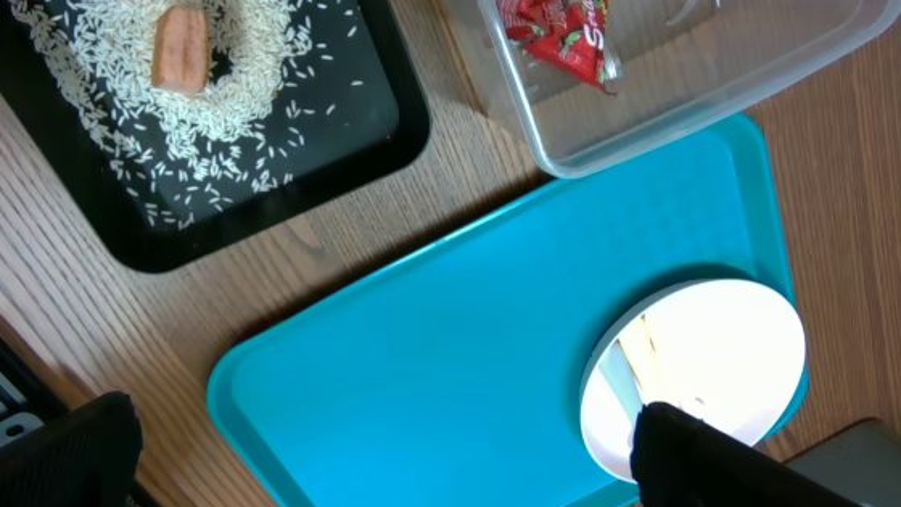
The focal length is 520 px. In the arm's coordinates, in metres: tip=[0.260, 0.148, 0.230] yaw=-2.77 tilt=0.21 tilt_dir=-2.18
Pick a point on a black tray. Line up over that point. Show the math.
Black tray: at (356, 155)
Going straight down, the gripper lands at: (320, 162)
Gap right in the image ≈ 0.021 m
Gap up in the image ≈ 0.005 m
Image right, in the arm's axes = (cos(yaw), sin(yaw)) = (cos(-2.77), sin(-2.77)) = (-0.932, -0.363)
Image up, in the arm's axes = (-sin(yaw), cos(yaw)) = (0.363, -0.932)
Move = gap right * image right + gap up * image up = 0.021 * (-0.932, -0.363) + 0.005 * (0.363, -0.932) = (-0.018, -0.012) m
Goal = tip + move = (0.260, 0.148) + (-0.018, -0.012) = (0.242, 0.136) m
Length of the move = sqrt((-0.018)^2 + (-0.012)^2) = 0.022 m
Lined up to begin with (within 0.02 m)? 0.022 >= 0.02, so no
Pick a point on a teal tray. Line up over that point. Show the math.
Teal tray: at (394, 404)
Going straight down, the gripper lands at: (320, 162)
Gap right in the image ≈ 0.049 m
Gap up in the image ≈ -0.181 m
Image right, in the arm's axes = (cos(yaw), sin(yaw)) = (cos(-2.77), sin(-2.77)) = (-0.932, -0.363)
Image up, in the arm's axes = (-sin(yaw), cos(yaw)) = (0.363, -0.932)
Move = gap right * image right + gap up * image up = 0.049 * (-0.932, -0.363) + (-0.181) * (0.363, -0.932) = (-0.111, 0.151) m
Goal = tip + move = (0.260, 0.148) + (-0.111, 0.151) = (0.149, 0.299) m
Length of the move = sqrt((-0.111)^2 + 0.151^2) = 0.187 m
Lined up to begin with (within 0.02 m)? 0.187 >= 0.02, so no
